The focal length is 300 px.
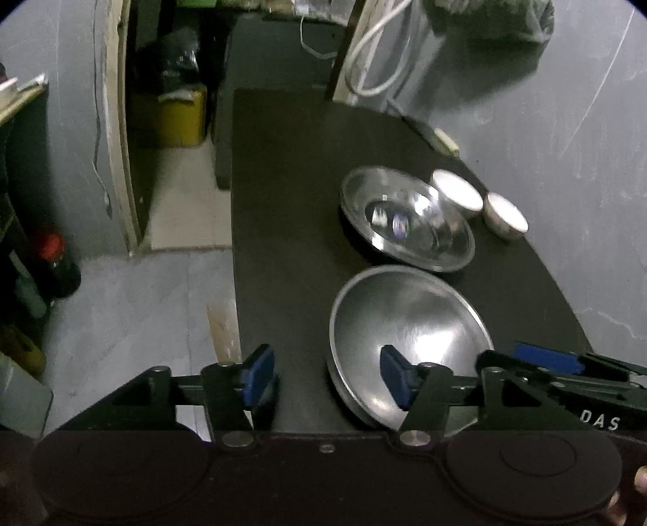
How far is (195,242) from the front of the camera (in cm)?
117.1

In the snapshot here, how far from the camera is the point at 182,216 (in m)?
1.239

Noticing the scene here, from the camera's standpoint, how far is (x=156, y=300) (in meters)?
0.970

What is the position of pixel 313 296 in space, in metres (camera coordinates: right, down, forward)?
(-0.011, 0.015, 0.248)

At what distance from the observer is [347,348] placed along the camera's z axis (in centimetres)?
18.6

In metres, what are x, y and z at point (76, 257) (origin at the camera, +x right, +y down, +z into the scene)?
(-1.053, -0.087, 0.946)

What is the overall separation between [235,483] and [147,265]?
1223 mm

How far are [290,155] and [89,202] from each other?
907mm

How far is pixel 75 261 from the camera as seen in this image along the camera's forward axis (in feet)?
3.084

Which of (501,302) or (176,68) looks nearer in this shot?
(501,302)

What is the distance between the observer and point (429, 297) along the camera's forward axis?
21.8 centimetres

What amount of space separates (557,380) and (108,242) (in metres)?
1.325

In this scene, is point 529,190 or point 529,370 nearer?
point 529,370

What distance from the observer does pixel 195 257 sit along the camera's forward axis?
1.138 meters

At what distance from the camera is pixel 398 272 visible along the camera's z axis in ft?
0.708

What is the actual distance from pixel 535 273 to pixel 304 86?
3.737 ft

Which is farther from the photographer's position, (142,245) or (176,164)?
(176,164)
